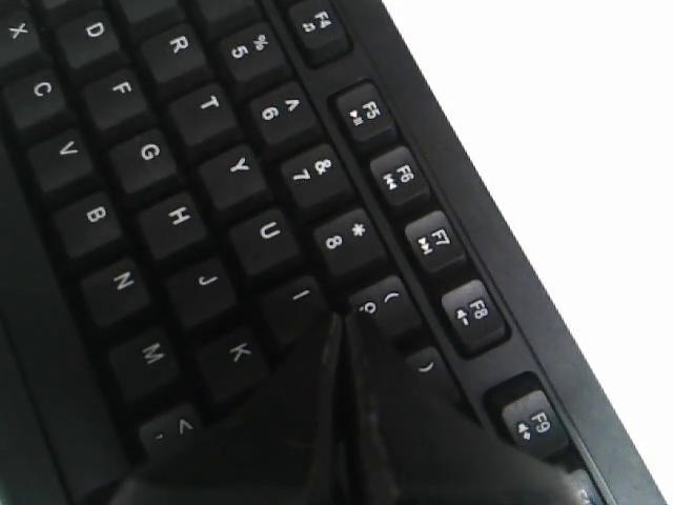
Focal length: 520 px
Q1. Left or right of the gripper: the keyboard at <232, 170>? Tell me briefly.
A1. Left, no doubt.

Q2. How far is the keyboard at <232, 170> beyond where the jaws currently end, along the gripper axis? Tell me briefly.
A2. Around 3.1 centimeters forward.

